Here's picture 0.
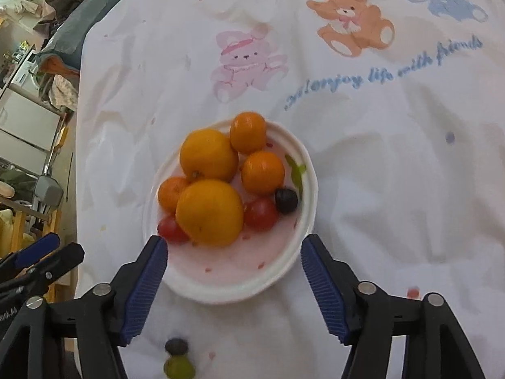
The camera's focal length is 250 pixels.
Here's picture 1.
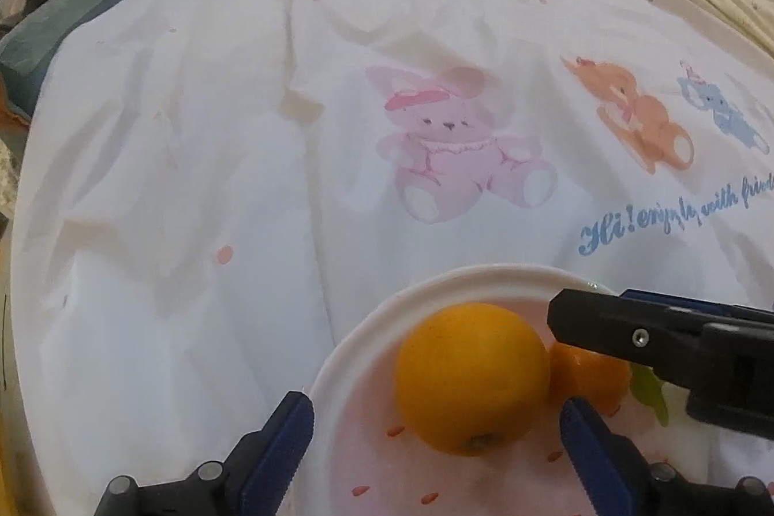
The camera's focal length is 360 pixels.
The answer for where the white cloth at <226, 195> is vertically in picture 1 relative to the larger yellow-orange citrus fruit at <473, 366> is up.
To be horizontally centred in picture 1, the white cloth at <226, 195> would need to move right.
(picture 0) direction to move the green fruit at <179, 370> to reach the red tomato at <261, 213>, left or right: right
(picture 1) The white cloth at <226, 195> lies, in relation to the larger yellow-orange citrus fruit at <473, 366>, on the left side of it in the image.
